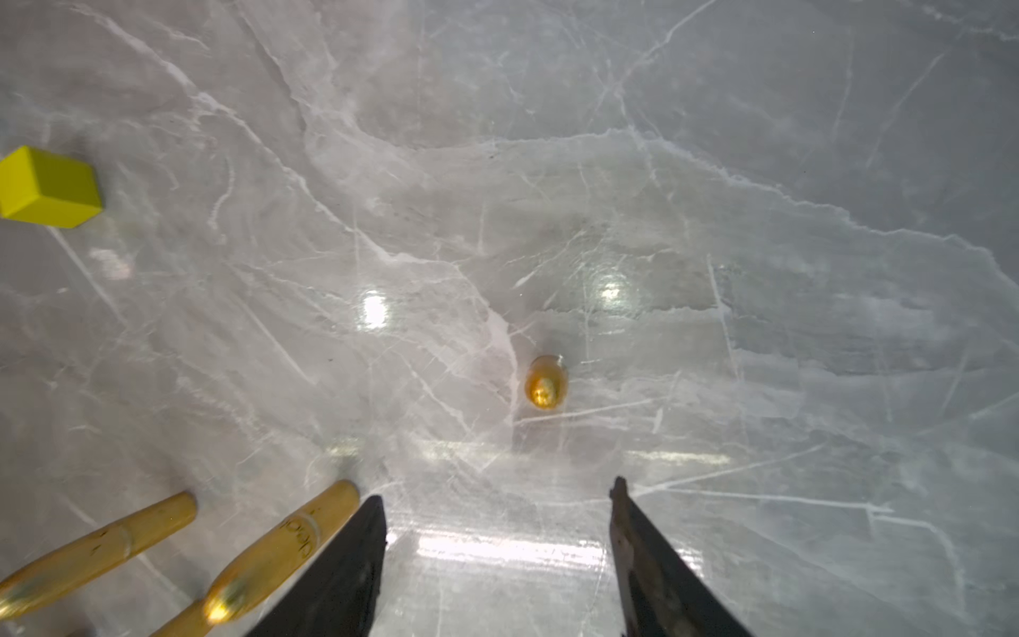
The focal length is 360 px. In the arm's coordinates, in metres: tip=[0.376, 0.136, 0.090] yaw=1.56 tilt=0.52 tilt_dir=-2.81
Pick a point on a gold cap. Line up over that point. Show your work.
Gold cap: at (545, 383)
Going straight down, the gripper lands at: (531, 427)
Error right in the picture ≈ 0.009 m
Error up in the picture ≈ 0.027 m
Picture right, in the arm's axes = (cos(yaw), sin(yaw)) = (cos(1.56), sin(1.56)) = (0.011, 1.000)
Picture up, in the arm's axes = (-sin(yaw), cos(yaw)) = (-1.000, 0.011)
Move = error right × picture right + error up × picture up = 0.009 × (0.011, 1.000) + 0.027 × (-1.000, 0.011) = (-0.027, 0.009) m
Target = tip + move = (0.376, 0.136) + (-0.027, 0.009) = (0.349, 0.145) m
Distance to move = √((-0.027)² + 0.009²) = 0.028 m
Lined up before the move (within 0.02 m)? 0.028 ≥ 0.02, so no
